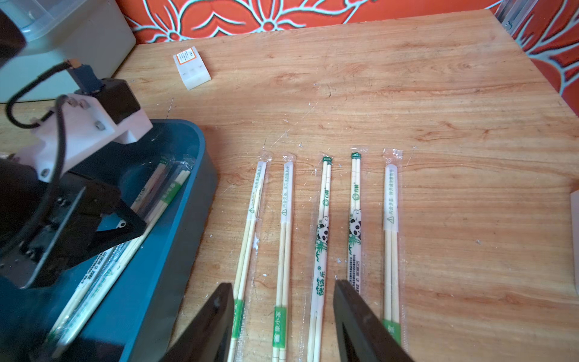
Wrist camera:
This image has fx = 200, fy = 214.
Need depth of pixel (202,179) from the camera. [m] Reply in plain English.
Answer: The depth of pixel (202,179) is 0.216 meters.
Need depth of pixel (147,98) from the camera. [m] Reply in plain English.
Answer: The depth of pixel (147,98) is 0.376 meters.
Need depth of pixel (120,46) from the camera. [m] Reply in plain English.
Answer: The depth of pixel (120,46) is 0.439 meters.
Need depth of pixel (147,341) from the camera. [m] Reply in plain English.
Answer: The depth of pixel (147,341) is 0.151 meters.
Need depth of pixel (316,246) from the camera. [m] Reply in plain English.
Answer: The depth of pixel (316,246) is 0.206 meters.
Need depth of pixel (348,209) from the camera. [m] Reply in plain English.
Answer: The depth of pixel (348,209) is 0.224 meters.
